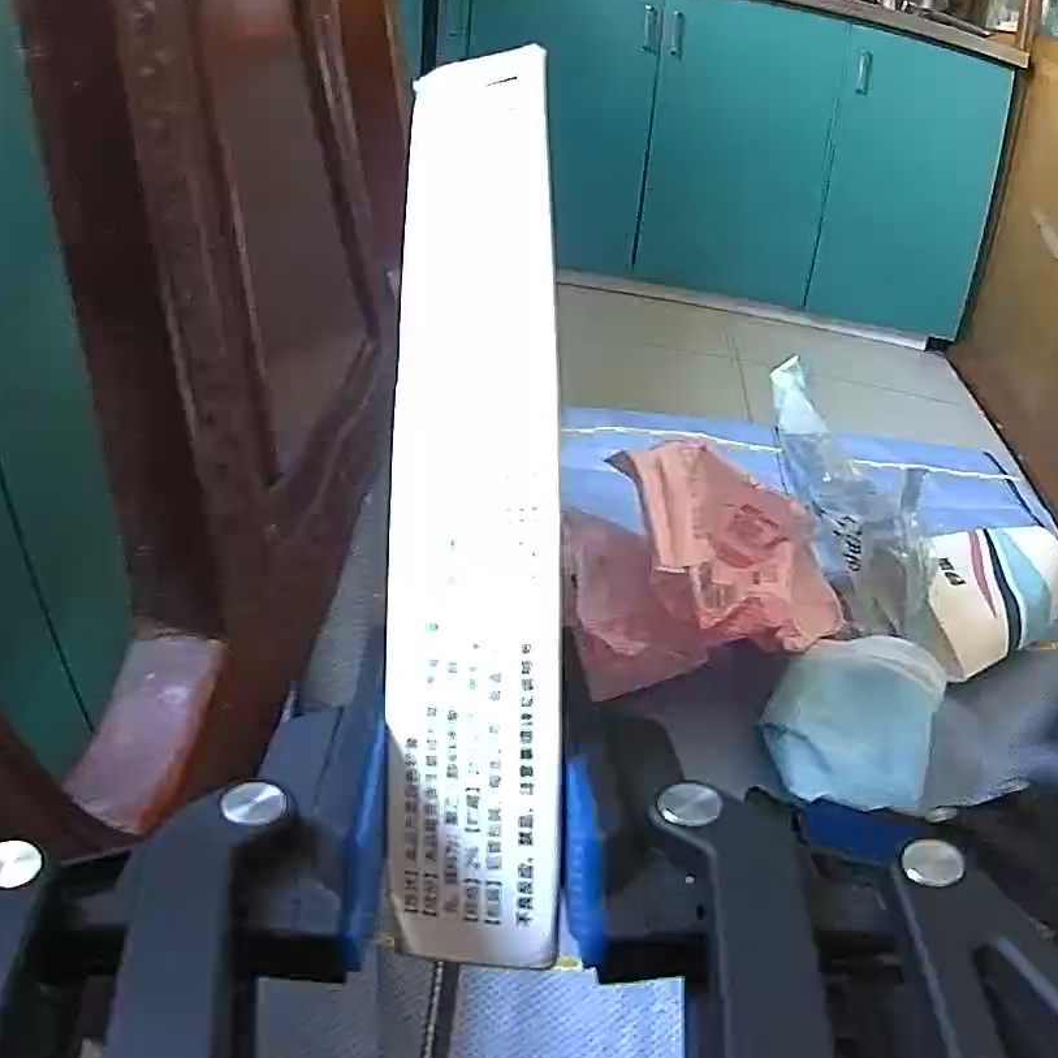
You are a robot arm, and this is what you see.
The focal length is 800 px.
the flat white box at column 478, row 530 how wide
[A] 0.5 in
[B] 0.9 in
B
Tell me the distance from the camera to the flat white box at column 478, row 530.
[A] 4.2 in
[B] 6.5 in
A
Report the point-to-point distance between the flat white box at column 478, row 530 and the wooden chair at column 184, row 270.
[A] 2.0 in
[B] 4.3 in
[C] 1.0 in
B
